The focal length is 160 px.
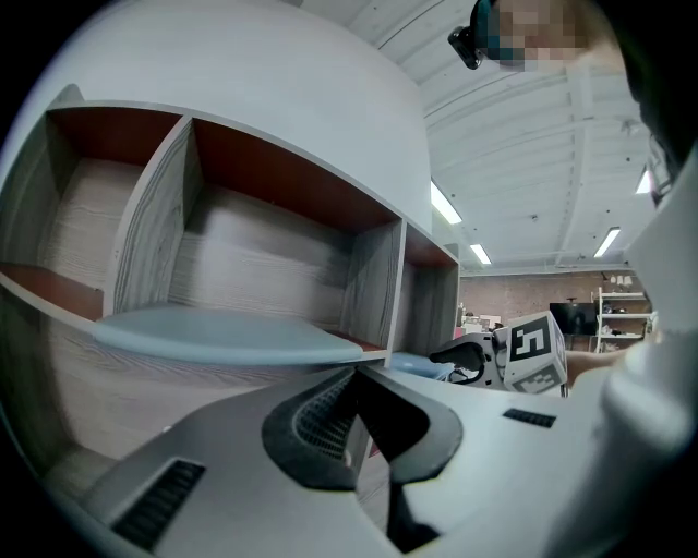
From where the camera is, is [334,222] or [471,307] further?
[471,307]

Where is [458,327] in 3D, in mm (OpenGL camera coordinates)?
(1463, -619, -2010)

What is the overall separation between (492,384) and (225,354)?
29.9 cm

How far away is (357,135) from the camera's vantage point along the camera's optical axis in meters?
0.367

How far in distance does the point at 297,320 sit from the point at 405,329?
312mm

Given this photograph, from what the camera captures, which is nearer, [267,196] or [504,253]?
[267,196]

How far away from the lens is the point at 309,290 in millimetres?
292

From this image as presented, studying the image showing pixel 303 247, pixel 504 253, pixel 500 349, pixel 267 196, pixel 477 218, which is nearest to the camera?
pixel 500 349

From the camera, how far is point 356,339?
0.886ft

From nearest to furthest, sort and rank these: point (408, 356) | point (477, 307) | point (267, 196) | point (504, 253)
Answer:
1. point (267, 196)
2. point (408, 356)
3. point (504, 253)
4. point (477, 307)

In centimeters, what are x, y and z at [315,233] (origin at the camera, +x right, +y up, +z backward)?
(-7.0, 9.3, -30.1)

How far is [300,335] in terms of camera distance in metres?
0.177

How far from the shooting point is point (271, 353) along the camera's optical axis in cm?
11.2

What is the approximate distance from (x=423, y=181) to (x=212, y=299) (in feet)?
2.455

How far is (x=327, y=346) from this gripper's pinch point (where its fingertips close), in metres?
0.055

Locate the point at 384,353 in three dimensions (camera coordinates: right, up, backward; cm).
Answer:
(4.4, -9.9, -21.6)

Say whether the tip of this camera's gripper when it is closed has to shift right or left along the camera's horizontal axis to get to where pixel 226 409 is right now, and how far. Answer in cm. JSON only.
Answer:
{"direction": "left", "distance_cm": 6.3}

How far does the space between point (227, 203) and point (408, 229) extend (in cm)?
30.7

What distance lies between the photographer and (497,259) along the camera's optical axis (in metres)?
3.464

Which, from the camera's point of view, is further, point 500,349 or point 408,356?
point 408,356

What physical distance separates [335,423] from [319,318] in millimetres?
232

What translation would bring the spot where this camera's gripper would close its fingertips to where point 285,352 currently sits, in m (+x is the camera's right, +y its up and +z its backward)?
(-0.061, -0.002, -0.009)

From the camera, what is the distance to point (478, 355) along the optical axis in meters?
0.208

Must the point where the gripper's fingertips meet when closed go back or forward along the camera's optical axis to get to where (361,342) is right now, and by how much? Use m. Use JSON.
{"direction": "forward", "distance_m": 0.142}

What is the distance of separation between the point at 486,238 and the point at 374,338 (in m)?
3.882

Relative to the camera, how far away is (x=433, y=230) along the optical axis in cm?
305.1

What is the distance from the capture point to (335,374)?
0.096m
